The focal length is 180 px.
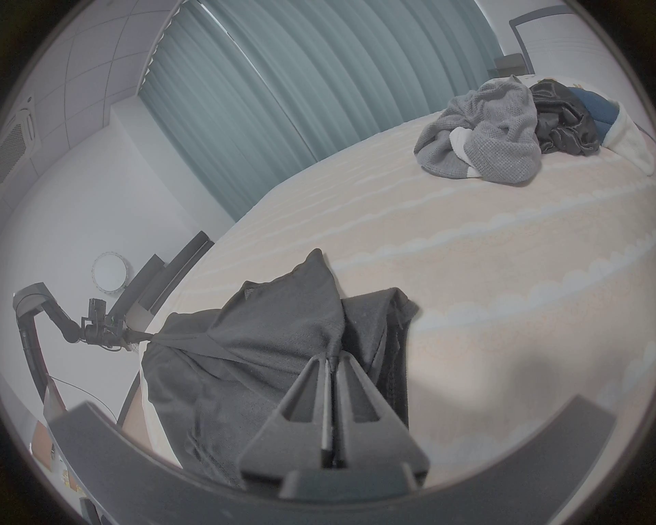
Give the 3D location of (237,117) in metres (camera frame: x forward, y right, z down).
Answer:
(1.311, -0.877, -1.415)

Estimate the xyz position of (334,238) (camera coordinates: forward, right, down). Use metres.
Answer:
(0.241, 0.010, -0.034)

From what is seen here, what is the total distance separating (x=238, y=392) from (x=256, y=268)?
0.728 feet

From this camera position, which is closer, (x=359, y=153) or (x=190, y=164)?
(x=359, y=153)

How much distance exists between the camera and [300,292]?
17.5cm

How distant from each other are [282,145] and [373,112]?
2.822 feet

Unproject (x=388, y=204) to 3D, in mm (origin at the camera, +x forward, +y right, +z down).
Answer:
(229, 83, -80)

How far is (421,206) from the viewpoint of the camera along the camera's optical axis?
0.616 feet

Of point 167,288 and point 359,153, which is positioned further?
point 167,288

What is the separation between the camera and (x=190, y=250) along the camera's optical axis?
1.89m

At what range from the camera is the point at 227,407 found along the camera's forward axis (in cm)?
12.2

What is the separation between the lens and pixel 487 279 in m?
0.10

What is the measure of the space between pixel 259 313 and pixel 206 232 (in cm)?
253.5

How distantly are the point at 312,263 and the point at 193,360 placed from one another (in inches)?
9.05

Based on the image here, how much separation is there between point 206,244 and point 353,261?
8.169 ft

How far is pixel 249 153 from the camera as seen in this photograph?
158.9 cm

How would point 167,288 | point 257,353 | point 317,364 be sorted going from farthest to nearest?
point 167,288, point 257,353, point 317,364

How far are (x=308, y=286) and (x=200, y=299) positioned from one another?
0.39 m

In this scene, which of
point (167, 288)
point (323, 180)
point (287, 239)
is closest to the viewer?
point (287, 239)

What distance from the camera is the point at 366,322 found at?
11.2 centimetres

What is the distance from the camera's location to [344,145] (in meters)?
1.28

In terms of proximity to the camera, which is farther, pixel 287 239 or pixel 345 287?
pixel 287 239

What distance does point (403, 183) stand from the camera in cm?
24.9
